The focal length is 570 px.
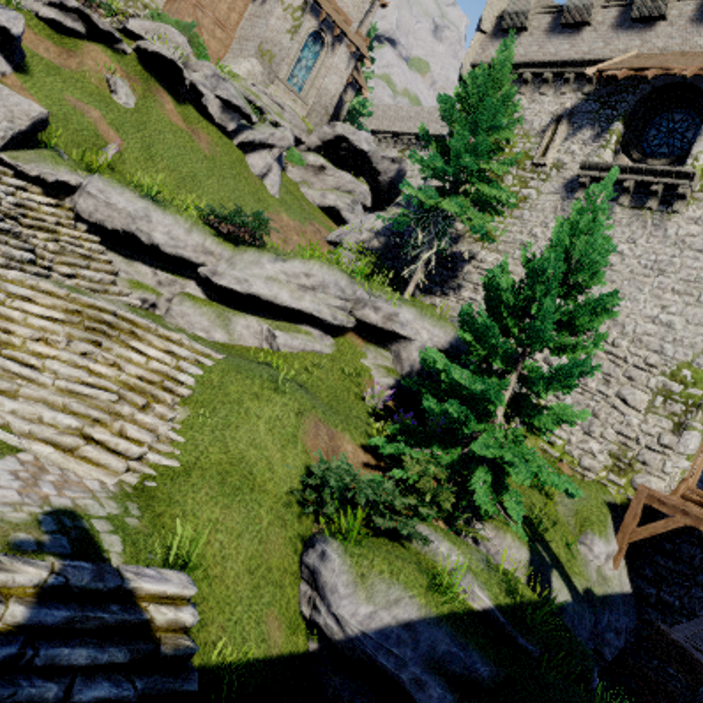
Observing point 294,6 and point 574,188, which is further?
point 294,6

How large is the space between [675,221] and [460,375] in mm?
12451

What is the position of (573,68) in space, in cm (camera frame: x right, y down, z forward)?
(895, -1131, 2188)

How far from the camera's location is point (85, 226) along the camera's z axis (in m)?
14.8

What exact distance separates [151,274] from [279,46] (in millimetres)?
24046

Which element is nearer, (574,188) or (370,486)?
(370,486)

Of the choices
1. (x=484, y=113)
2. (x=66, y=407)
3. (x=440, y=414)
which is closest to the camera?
(x=66, y=407)

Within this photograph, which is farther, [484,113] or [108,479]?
[484,113]

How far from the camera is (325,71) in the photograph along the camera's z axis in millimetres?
35951

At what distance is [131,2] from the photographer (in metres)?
33.6

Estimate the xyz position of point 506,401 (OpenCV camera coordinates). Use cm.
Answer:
(321, 104, 1123)

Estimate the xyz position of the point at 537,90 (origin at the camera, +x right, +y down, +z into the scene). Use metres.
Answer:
(7.89, -10.86, 23.05)

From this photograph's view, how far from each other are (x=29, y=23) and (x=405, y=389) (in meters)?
16.1

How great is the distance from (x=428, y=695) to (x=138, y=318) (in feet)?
27.9

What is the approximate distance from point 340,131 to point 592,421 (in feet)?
75.4

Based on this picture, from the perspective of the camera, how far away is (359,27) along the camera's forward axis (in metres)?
36.7

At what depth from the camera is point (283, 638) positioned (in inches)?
315

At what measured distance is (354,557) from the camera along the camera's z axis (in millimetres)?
8203

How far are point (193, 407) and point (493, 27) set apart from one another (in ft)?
77.6

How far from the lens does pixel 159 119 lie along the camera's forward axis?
21664 mm

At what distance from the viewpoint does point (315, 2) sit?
3411cm

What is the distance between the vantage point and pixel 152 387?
10.2 meters

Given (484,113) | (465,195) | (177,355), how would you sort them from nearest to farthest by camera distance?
1. (177,355)
2. (484,113)
3. (465,195)
